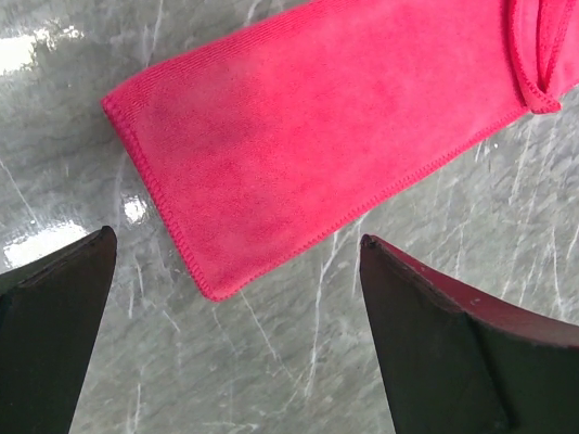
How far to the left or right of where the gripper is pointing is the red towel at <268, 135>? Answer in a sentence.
Taken left-right from the claw, the red towel at <268, 135> is located 13 mm to the right.
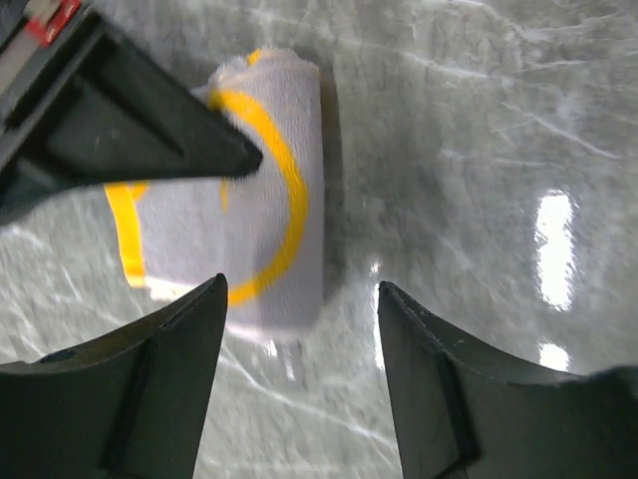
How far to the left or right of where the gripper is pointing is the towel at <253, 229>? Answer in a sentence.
Taken left-right from the claw, the towel at <253, 229> is located 24 mm to the left.
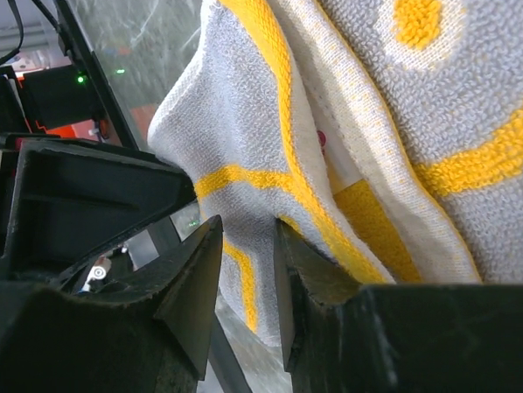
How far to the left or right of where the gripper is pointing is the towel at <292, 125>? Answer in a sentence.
Taken left-right from the claw, the towel at <292, 125> is located 15 mm to the right.
